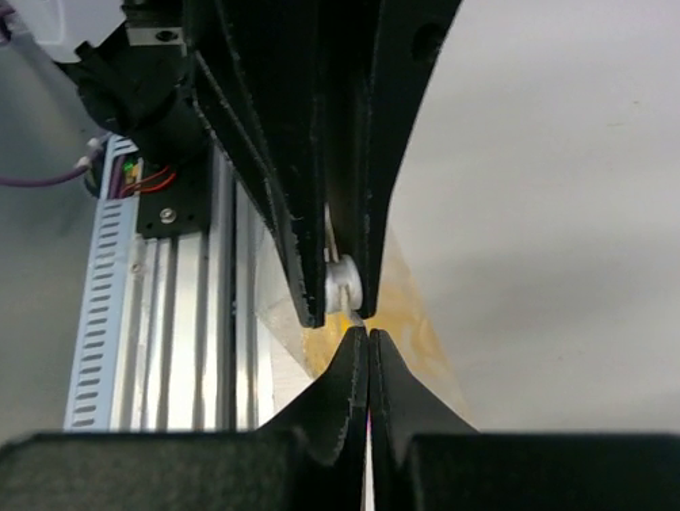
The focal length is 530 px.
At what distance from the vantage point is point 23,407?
44.5cm

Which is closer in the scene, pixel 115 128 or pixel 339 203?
pixel 339 203

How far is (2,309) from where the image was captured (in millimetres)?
499

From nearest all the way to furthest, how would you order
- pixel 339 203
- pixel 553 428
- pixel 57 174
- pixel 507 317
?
pixel 339 203 → pixel 553 428 → pixel 507 317 → pixel 57 174

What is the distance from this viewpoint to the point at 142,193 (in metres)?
0.513

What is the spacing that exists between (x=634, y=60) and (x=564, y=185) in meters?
0.155

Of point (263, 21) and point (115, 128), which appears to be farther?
point (115, 128)

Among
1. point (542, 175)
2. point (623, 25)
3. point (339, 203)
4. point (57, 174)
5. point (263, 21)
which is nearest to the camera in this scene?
point (263, 21)

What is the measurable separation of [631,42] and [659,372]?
1.038ft

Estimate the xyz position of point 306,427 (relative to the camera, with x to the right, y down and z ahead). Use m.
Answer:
(-0.005, 0.026, 0.081)

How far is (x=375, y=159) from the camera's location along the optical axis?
125 mm

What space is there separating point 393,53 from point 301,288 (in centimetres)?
6.4

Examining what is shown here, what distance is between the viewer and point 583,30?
50.3 cm

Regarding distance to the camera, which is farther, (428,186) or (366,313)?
(428,186)

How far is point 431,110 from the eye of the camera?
0.497 m

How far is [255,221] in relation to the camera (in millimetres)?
485

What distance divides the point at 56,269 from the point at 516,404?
42.4 cm

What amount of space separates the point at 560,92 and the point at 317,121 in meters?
0.430

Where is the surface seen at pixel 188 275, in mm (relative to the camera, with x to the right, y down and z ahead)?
(-130, 18, 468)

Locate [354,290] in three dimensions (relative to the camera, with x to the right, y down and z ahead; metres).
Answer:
(0.004, 0.010, 0.146)

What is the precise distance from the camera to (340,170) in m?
0.139

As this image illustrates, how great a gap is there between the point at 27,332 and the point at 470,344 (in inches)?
15.09

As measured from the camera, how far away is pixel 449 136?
1.569ft
